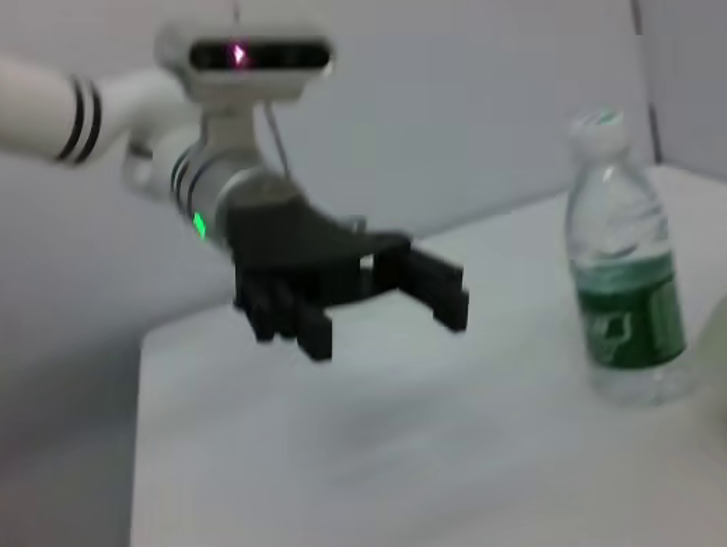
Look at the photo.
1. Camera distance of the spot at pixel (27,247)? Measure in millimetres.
About 835 mm.
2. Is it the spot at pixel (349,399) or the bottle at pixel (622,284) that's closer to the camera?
The bottle at pixel (622,284).
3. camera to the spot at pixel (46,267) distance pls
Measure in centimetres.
About 84.6 cm.
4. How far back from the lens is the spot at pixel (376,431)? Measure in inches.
About 22.5 in.
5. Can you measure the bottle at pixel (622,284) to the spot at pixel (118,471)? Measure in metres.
About 0.643 m.
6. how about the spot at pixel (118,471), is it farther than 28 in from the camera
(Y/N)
Y.
